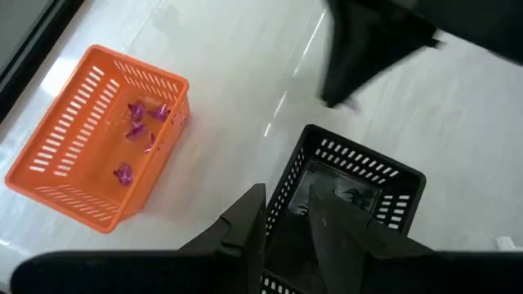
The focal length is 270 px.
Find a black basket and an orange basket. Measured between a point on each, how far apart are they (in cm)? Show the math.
Black basket: pixel (329, 162), depth: about 27.3 cm
Orange basket: pixel (78, 147), depth: about 28.2 cm
Difference in the image plane: about 26.7 cm
Depth difference = 28.2 - 27.3 = 0.9 cm
Total distance = sqrt(difference in the image plane^2 + depth difference^2) = sqrt(26.7^2 + 0.9^2) = 26.7 cm
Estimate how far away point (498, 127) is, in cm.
28.5
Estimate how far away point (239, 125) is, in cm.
29.7
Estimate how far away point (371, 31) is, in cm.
15.7
